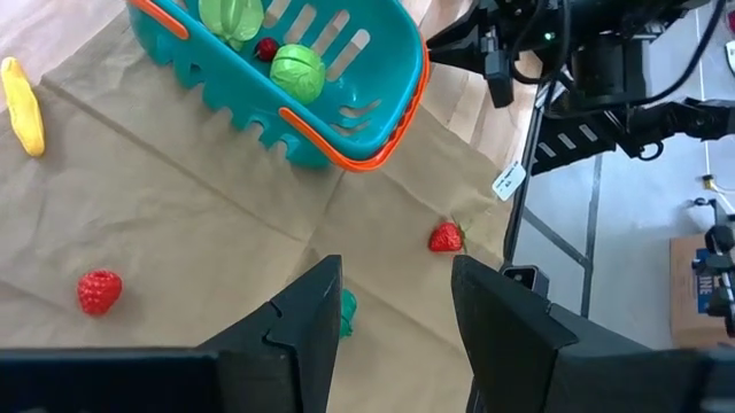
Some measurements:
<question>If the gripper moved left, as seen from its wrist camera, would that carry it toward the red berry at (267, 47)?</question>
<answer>Yes.</answer>
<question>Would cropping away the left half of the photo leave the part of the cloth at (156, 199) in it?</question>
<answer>No.</answer>
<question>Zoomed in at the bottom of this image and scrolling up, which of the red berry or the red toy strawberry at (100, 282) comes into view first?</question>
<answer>The red toy strawberry.</answer>
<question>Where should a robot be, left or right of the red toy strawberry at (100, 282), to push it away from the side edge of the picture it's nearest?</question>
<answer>Left.</answer>
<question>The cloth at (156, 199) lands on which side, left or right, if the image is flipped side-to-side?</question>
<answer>Right.</answer>
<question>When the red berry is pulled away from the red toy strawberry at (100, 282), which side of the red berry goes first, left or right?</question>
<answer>Right.</answer>
